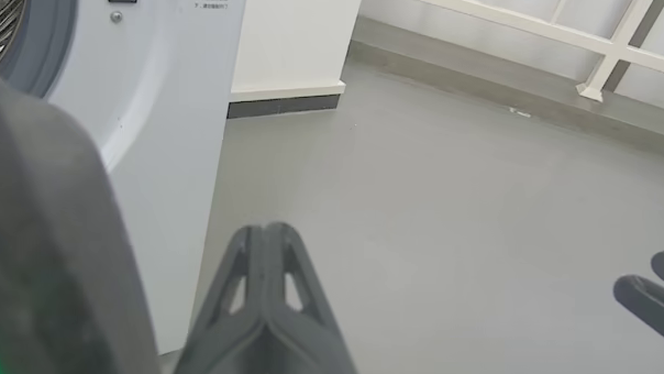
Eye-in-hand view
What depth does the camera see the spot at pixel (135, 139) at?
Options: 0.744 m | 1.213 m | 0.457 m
0.457 m
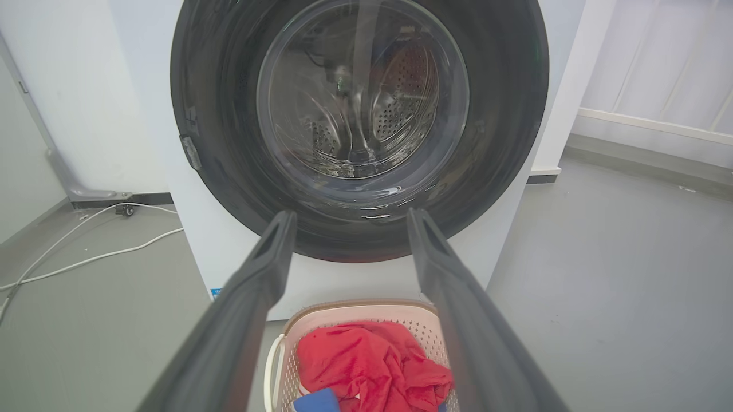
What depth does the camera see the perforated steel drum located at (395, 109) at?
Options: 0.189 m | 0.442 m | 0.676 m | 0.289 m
0.442 m
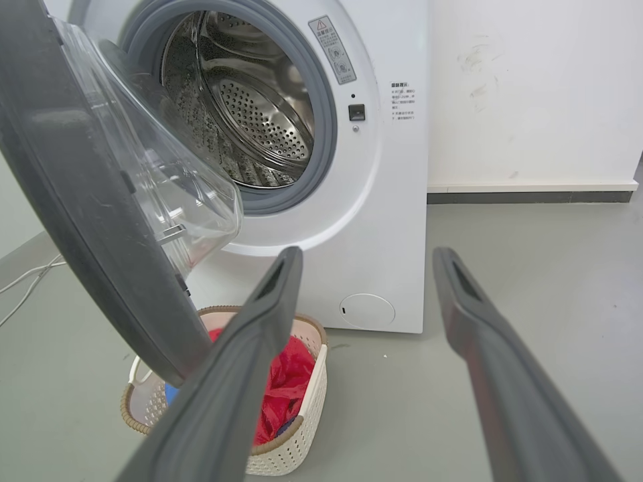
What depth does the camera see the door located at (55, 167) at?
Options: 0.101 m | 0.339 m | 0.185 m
0.185 m
